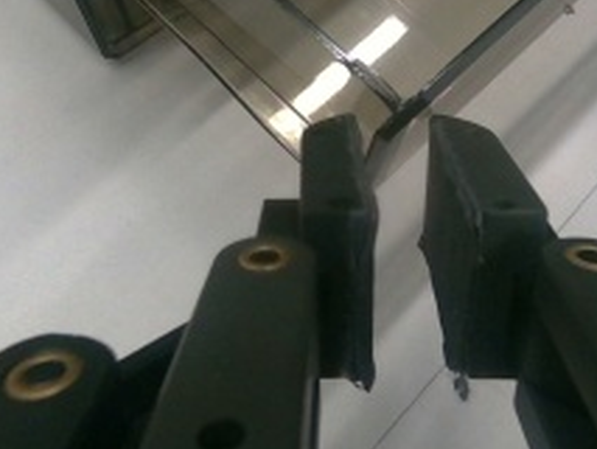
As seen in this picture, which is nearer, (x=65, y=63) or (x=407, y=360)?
(x=407, y=360)

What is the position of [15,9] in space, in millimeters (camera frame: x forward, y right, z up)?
(169, -75, 57)

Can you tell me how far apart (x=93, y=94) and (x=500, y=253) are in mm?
120

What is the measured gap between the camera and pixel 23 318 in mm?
136

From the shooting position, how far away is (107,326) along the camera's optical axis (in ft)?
0.444

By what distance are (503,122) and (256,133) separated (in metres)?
0.064

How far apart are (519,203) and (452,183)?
1.2cm

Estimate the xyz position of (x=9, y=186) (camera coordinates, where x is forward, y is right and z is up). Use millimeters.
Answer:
(149, -67, 9)

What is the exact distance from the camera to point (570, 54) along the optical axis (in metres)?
0.163

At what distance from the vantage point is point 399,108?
0.082 m

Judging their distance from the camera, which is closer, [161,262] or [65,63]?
[161,262]

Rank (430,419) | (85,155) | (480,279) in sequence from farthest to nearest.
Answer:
(85,155), (430,419), (480,279)

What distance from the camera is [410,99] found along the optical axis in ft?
0.274

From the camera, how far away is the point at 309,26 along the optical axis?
88 mm

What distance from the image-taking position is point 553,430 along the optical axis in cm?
7.0

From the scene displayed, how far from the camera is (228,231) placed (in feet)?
0.472

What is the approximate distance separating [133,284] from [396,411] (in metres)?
0.064

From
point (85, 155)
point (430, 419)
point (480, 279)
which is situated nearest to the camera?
point (480, 279)

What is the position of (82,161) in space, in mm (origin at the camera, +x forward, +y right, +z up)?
(151, -51, 15)

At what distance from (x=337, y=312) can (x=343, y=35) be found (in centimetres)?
10.7

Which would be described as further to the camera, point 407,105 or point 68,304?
point 68,304

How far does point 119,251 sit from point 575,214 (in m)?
0.109

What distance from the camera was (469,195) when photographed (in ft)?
0.258
